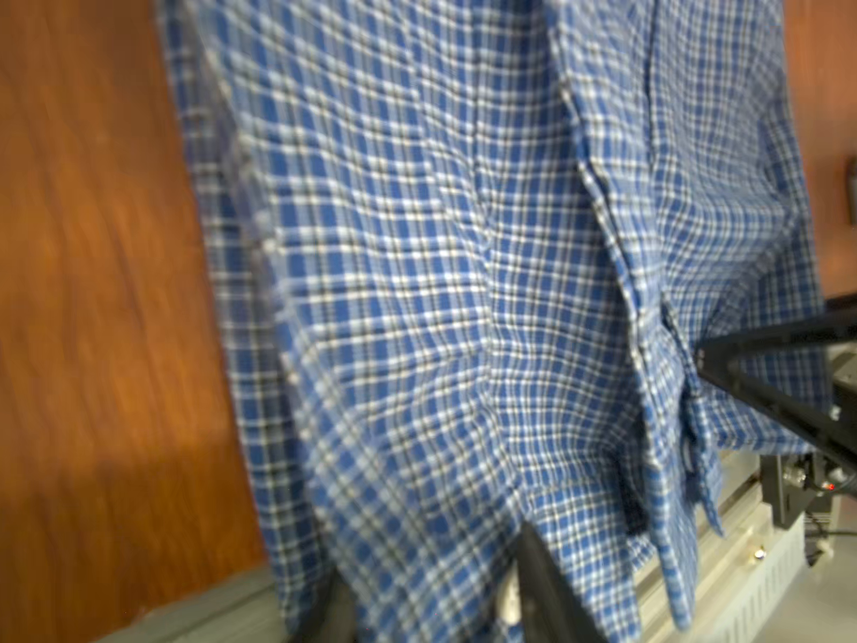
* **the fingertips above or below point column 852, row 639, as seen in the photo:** above
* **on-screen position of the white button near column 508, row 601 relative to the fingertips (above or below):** below
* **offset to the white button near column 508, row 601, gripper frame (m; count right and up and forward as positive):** [0.015, -0.003, -0.012]
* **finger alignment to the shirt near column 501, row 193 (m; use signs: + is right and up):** [0.016, 0.075]
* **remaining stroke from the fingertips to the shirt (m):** 0.045
